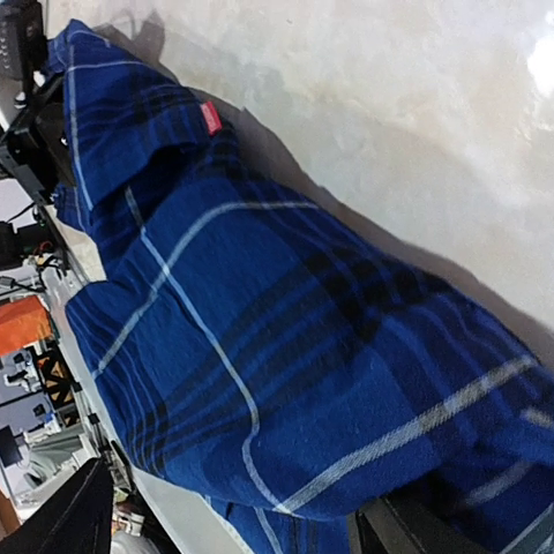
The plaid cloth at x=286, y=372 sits 51 mm from the gripper's fingertips.
